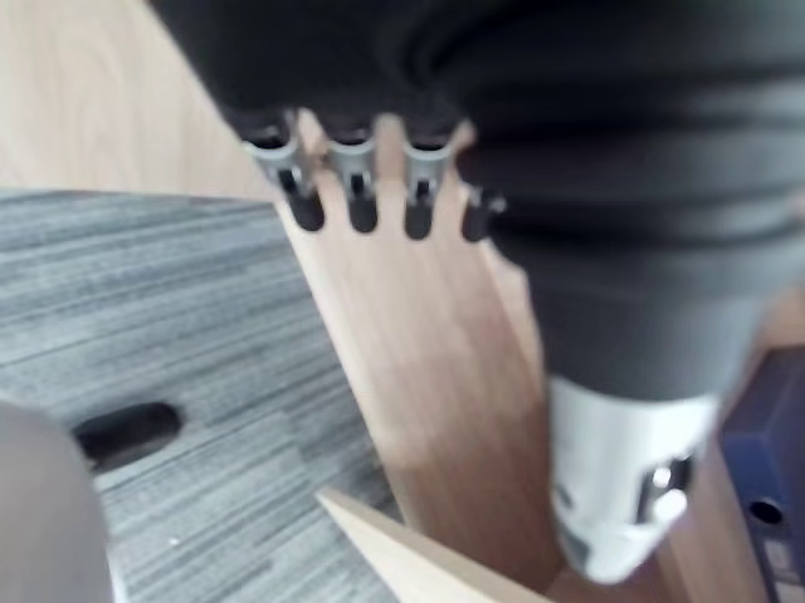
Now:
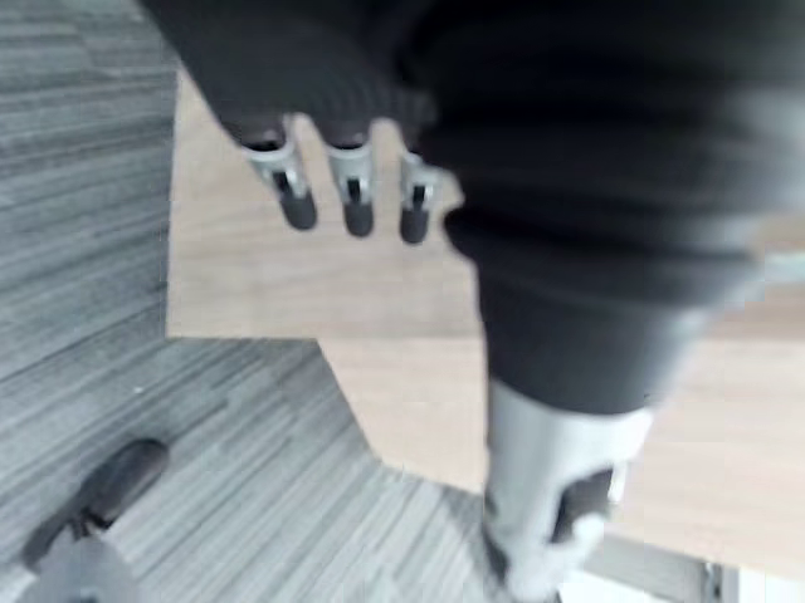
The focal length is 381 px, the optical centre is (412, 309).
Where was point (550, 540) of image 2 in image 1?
on the gripper
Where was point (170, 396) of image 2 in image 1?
[206, 553]
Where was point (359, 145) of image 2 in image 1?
on the gripper
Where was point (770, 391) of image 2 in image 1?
out of view
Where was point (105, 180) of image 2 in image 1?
[185, 310]
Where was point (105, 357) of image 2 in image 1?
[144, 502]
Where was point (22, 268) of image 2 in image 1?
[83, 402]
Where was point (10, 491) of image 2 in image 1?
out of view
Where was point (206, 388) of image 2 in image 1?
[249, 545]
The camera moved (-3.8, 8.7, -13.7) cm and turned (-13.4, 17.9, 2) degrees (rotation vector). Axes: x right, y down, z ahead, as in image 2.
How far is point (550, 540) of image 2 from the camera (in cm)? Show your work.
Match in image 1: it moves with the camera, so can't triangulate
Depth by eye: about 6.2 cm
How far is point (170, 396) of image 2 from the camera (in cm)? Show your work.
Match in image 1: (206, 553)
Lens distortion: small
Corrected for the turn = (206, 553) rotated by (13.4, -17.9, -2) degrees = (68, 492)
Parallax in x = 68 - 170 = -102 px
Pixels from centre = 68 - 412 = -344 px
Depth = (focal length * move right - pixels from centre * move ahead) / parallax = (381 * (-3.8) - (-344) * (-13.7)) / (-102) = (-1447.8 - 4712.8) / (-102) = -6160.6 / (-102) = 60.4 cm
